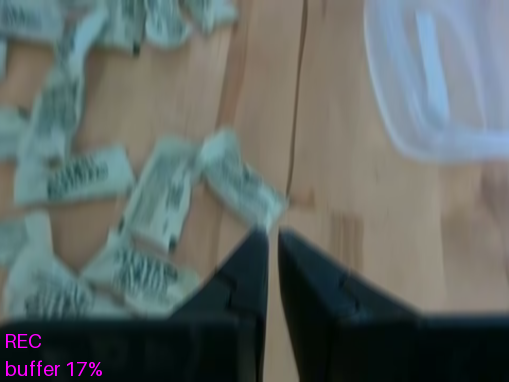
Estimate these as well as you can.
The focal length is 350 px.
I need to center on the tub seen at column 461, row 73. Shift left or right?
Right.
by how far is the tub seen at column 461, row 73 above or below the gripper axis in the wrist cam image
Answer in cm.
Up by 4.9 cm.
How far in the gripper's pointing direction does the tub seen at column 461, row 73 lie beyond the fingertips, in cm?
13.6 cm.
